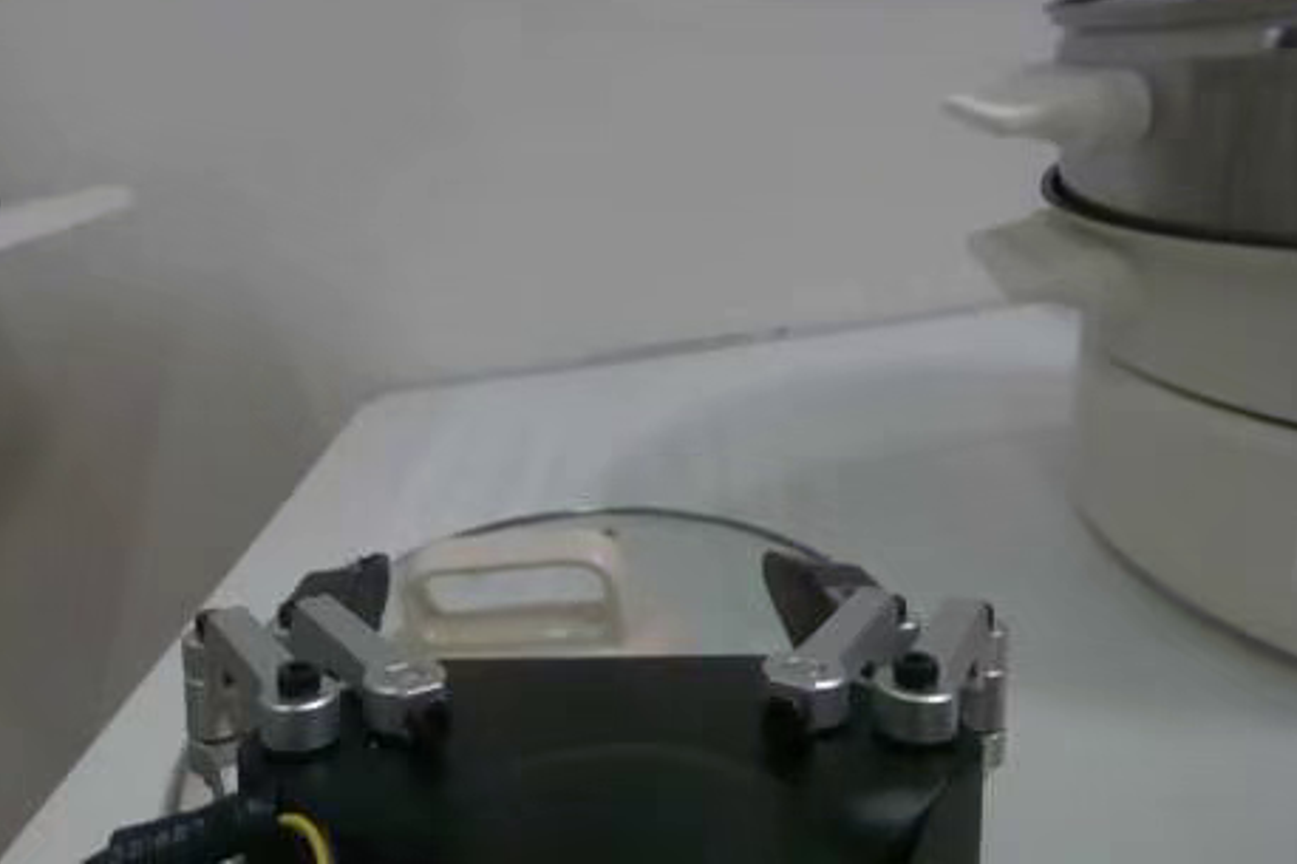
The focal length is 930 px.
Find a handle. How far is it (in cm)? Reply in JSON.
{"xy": [1071, 106], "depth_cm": 30.0}
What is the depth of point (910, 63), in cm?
63.9
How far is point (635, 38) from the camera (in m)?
0.66
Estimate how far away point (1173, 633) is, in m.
0.33
